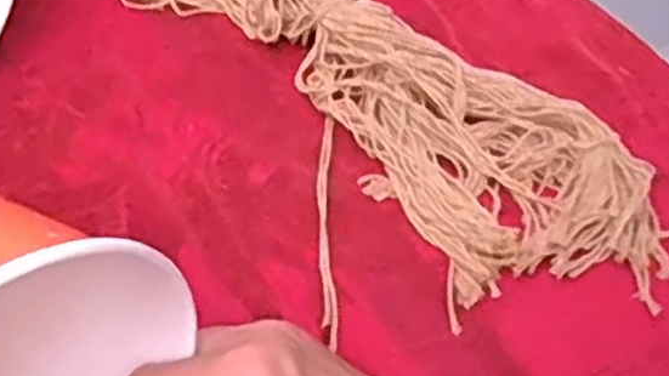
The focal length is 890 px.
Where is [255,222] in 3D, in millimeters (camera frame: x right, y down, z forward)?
(-39, 17, 434)

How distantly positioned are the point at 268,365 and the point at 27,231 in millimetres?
95

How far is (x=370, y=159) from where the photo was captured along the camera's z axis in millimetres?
463

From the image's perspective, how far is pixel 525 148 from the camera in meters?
0.471

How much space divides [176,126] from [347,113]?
0.302 feet

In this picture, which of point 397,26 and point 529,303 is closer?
point 529,303

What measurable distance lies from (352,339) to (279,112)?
0.144 m

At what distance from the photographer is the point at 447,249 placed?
0.426 m

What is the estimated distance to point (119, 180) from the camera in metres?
0.445

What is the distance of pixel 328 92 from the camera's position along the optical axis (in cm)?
48.1

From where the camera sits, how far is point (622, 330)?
0.409m

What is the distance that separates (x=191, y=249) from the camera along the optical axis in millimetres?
420

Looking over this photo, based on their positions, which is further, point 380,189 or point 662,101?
point 662,101

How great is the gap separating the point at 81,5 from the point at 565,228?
12.08 inches

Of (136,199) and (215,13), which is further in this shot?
(215,13)

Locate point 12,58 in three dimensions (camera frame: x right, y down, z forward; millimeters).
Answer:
(-177, -71, 485)

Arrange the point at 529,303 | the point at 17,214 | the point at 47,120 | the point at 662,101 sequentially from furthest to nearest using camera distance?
the point at 662,101 > the point at 47,120 > the point at 529,303 > the point at 17,214

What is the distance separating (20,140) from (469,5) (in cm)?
28.3

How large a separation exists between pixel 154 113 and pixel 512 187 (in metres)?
0.194

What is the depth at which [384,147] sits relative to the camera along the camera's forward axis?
1.511 ft

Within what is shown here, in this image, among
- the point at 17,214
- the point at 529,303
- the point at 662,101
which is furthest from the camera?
the point at 662,101

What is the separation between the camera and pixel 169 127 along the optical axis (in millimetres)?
472

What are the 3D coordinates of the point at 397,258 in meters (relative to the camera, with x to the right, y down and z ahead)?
(0.030, 0.034, 0.426)
